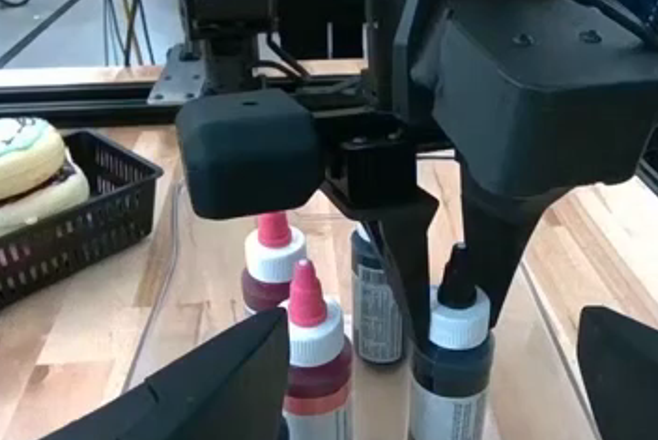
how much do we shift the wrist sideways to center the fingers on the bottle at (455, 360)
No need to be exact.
right: 18 mm

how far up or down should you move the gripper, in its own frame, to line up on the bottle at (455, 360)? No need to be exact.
down: 77 mm

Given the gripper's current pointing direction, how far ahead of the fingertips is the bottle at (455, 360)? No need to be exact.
110 mm

